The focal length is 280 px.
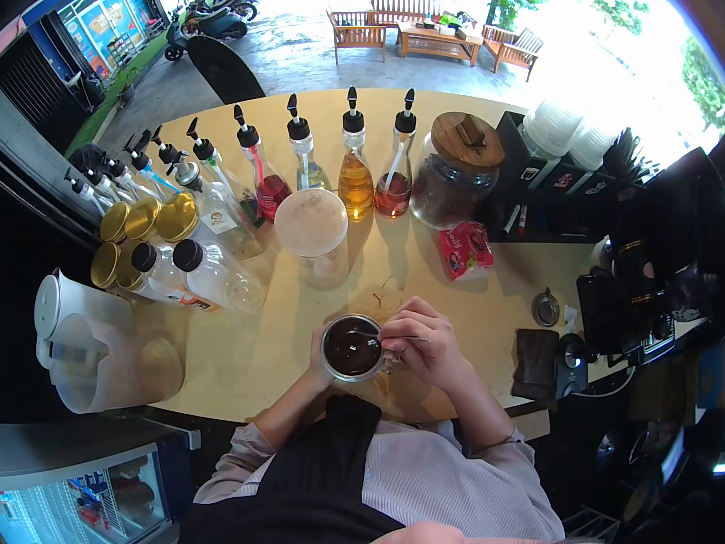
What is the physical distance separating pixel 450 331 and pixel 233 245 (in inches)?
18.76

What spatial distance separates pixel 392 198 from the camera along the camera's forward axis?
514 mm

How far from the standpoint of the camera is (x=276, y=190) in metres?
0.474

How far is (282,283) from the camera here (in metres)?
0.518

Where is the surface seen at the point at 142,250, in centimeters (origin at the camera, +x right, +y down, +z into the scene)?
(-29.2, -3.1, 28.5)

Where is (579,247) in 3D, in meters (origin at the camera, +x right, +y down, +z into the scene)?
(0.612, -0.072, 0.603)

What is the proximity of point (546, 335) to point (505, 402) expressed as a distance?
0.551ft

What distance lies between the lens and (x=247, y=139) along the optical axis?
1.122 ft

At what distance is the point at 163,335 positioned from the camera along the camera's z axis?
0.478 m

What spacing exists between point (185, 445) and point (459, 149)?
5.718 feet

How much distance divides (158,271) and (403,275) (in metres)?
0.447

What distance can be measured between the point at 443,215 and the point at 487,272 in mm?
146

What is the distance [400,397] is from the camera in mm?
464

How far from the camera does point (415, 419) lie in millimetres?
449

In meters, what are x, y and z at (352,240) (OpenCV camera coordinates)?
(-0.020, -0.063, 0.554)

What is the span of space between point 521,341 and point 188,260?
1.964ft

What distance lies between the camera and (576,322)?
504 mm

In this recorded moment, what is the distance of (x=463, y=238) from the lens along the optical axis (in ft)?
1.710
